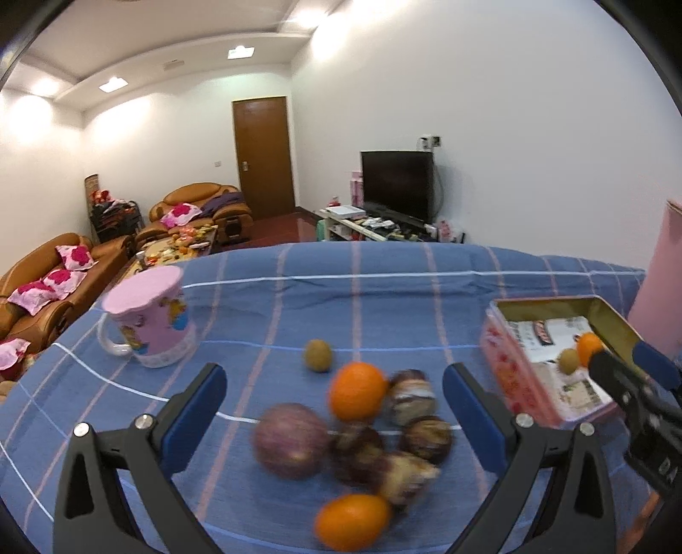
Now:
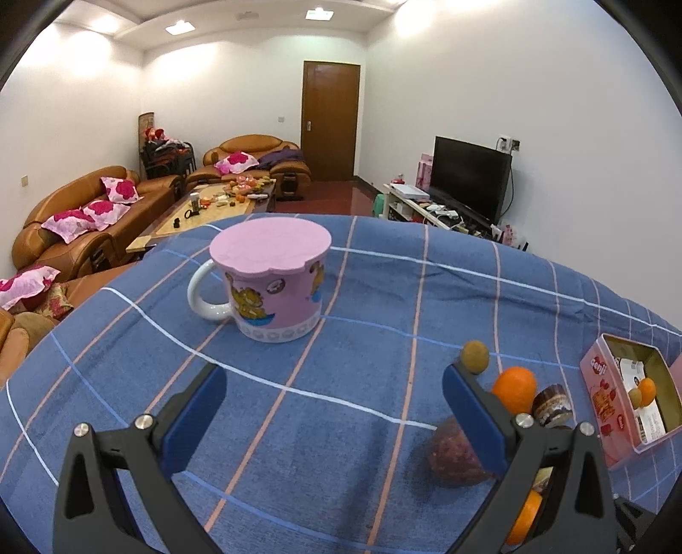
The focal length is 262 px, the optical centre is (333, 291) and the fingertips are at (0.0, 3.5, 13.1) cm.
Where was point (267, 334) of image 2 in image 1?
[150, 360]
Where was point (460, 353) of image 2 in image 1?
[305, 354]
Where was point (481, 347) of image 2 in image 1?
[319, 344]
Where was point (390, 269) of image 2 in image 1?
[252, 291]
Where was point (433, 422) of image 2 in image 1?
[259, 417]
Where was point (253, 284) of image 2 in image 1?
[126, 321]
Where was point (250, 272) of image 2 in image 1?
[117, 313]
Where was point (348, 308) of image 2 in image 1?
[219, 331]
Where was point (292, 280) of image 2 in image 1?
[149, 314]
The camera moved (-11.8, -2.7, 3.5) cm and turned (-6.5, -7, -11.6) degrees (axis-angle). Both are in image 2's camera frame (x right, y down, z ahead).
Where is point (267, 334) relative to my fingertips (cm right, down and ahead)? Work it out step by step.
Same point in image 1: (150, 360)
Lens distortion: too large to triangulate
Estimated depth ≈ 21.4 cm
Right of the camera = (x - centre x) × depth / focal length = (267 - 333) × 21.4 / 262 = -5.4 cm
Down from the camera = (y - centre y) × depth / focal length = (334 - 291) × 21.4 / 262 = 3.5 cm
From the fingertips = (right, down, depth) - fingertips = (-5.4, 3.5, 21.4) - (0.0, 3.5, 13.1) = (-5.4, 0.0, 8.3) cm
Between the fingers? no
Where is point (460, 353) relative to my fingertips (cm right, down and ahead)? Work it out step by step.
Same point in image 1: (305, 354)
Lens distortion: too large to triangulate
Estimated depth ≈ 20.8 cm
Right of the camera ≈ 11.3 cm
Down from the camera ≈ 5.5 cm
From the fingertips = (right, down, depth) - fingertips = (11.3, 5.5, 20.8) - (0.0, 3.5, 13.1) = (11.3, 2.0, 7.7) cm
Between the fingers? no
